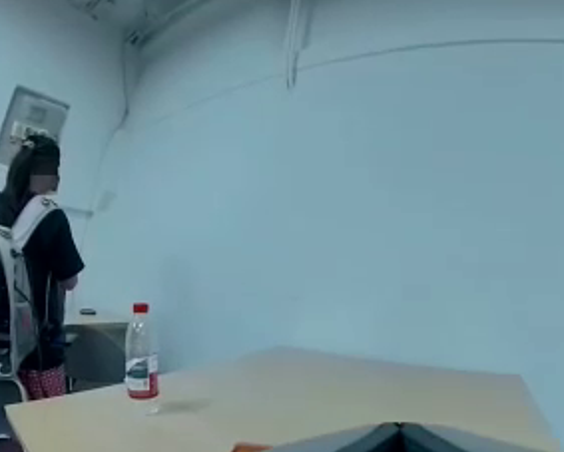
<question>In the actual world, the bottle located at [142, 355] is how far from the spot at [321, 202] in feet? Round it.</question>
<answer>3</answer>
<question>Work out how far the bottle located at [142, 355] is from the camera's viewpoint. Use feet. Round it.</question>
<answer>2</answer>
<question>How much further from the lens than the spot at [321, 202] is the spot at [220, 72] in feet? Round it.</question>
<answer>2</answer>
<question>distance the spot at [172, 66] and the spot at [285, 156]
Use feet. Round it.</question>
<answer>5</answer>
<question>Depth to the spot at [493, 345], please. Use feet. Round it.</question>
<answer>3</answer>
